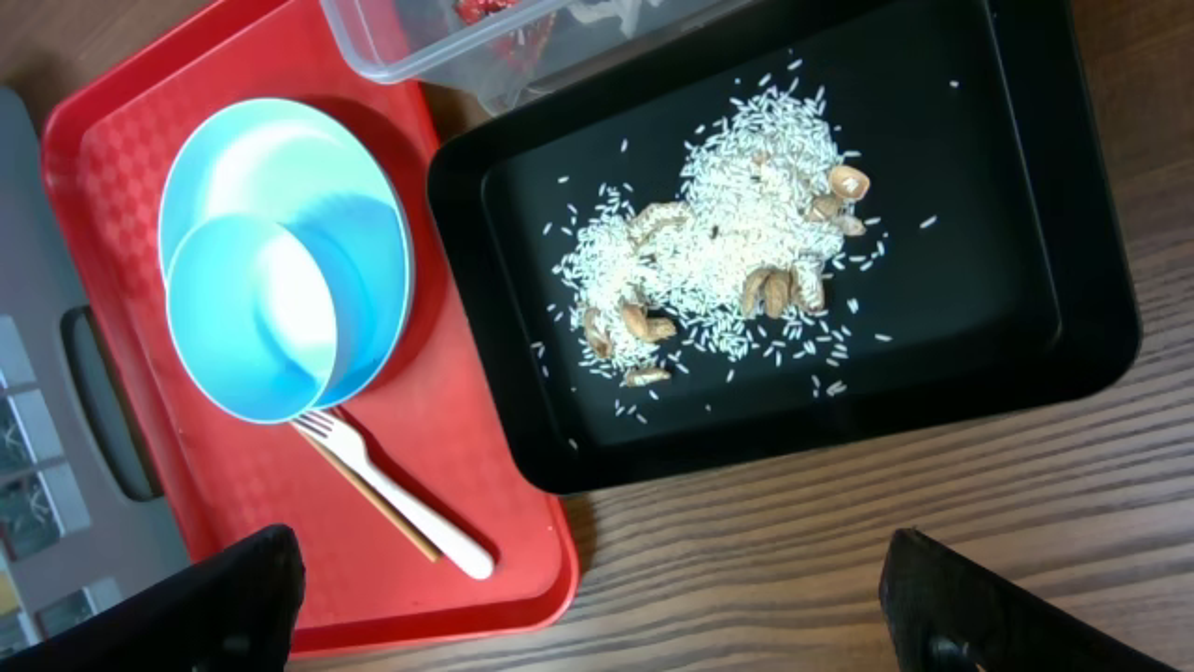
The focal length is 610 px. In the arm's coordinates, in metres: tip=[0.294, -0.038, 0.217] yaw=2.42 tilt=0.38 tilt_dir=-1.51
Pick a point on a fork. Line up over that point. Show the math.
Fork: at (444, 532)
Going straight down, the gripper lands at: (713, 334)
Error right in the image ≈ -0.158 m
Error up in the image ≈ -0.131 m
Image right, in the arm's axes = (cos(yaw), sin(yaw)) = (cos(2.42), sin(2.42)) = (-0.751, 0.661)
Image up, in the arm's axes = (-sin(yaw), cos(yaw)) = (-0.661, -0.751)
Move = error right · image right + error up · image up = -0.158 · (-0.751, 0.661) + (-0.131) · (-0.661, -0.751) = (0.205, -0.006) m
Target = tip + move = (0.294, -0.038) + (0.205, -0.006) = (0.499, -0.044) m
Length of the move = √(0.205² + (-0.006)²) = 0.205 m
Lined up to begin with (within 0.02 m)? 0.205 ≥ 0.02, so no
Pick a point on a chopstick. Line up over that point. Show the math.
Chopstick: at (383, 506)
Going straight down, the gripper lands at: (713, 334)
Error right in the image ≈ -0.203 m
Error up in the image ≈ -0.121 m
Image right, in the arm's axes = (cos(yaw), sin(yaw)) = (cos(2.42), sin(2.42)) = (-0.751, 0.661)
Image up, in the arm's axes = (-sin(yaw), cos(yaw)) = (-0.661, -0.751)
Move = error right · image right + error up · image up = -0.203 · (-0.751, 0.661) + (-0.121) · (-0.661, -0.751) = (0.232, -0.043) m
Target = tip + move = (0.294, -0.038) + (0.232, -0.043) = (0.526, -0.081) m
Length of the move = √(0.232² + (-0.043)²) = 0.236 m
Lined up to begin with (within 0.02 m)? 0.236 ≥ 0.02, so no
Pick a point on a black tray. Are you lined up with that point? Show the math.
Black tray: at (997, 290)
Going straight down, the gripper lands at: (713, 334)
Error right in the image ≈ 0.124 m
Error up in the image ≈ 0.027 m
Image right, in the arm's axes = (cos(yaw), sin(yaw)) = (cos(2.42), sin(2.42)) = (-0.751, 0.661)
Image up, in the arm's axes = (-sin(yaw), cos(yaw)) = (-0.661, -0.751)
Move = error right · image right + error up · image up = 0.124 · (-0.751, 0.661) + 0.027 · (-0.661, -0.751) = (-0.111, 0.062) m
Target = tip + move = (0.294, -0.038) + (-0.111, 0.062) = (0.183, 0.024) m
Length of the move = √((-0.111)² + 0.062²) = 0.127 m
Lined up (within 0.02 m)? 0.127 ≥ 0.02, so no
